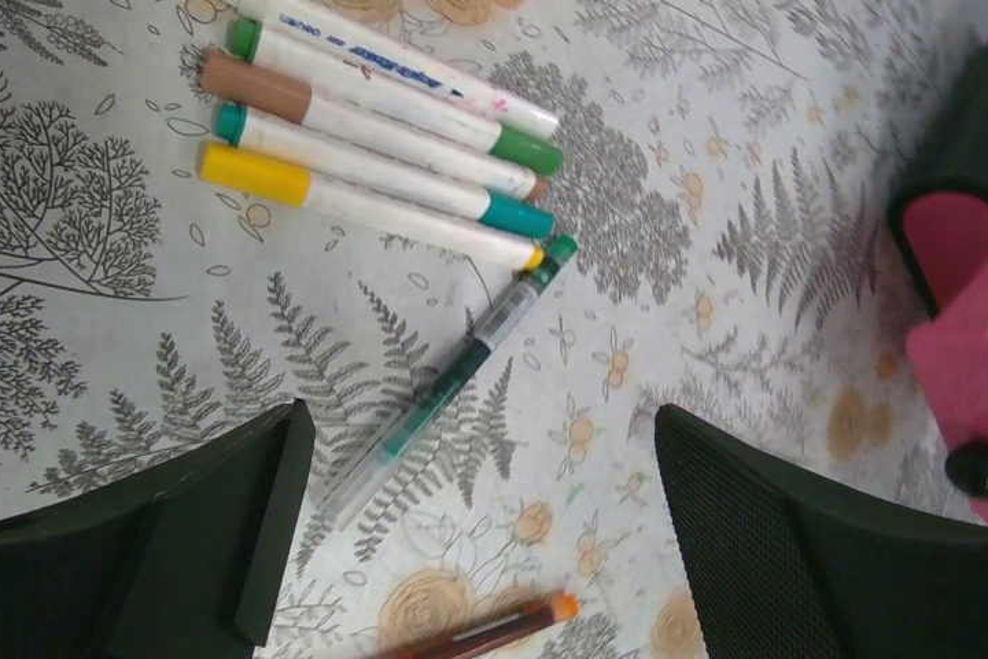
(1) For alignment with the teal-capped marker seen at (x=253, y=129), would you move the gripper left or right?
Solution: left
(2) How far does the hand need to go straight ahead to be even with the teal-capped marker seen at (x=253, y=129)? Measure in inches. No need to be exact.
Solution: about 3 inches
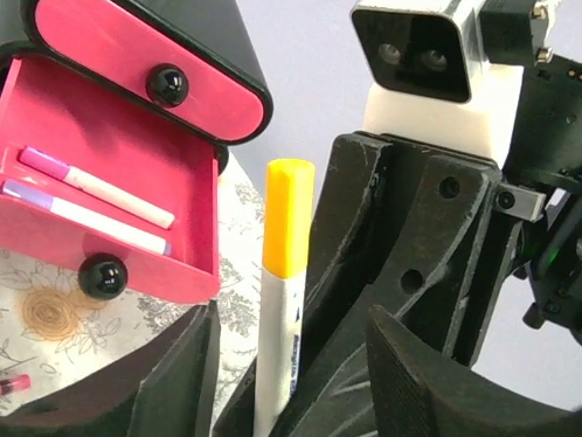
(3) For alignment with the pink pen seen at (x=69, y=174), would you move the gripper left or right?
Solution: left
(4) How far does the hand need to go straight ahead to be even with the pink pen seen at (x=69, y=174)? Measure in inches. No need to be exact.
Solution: about 7 inches
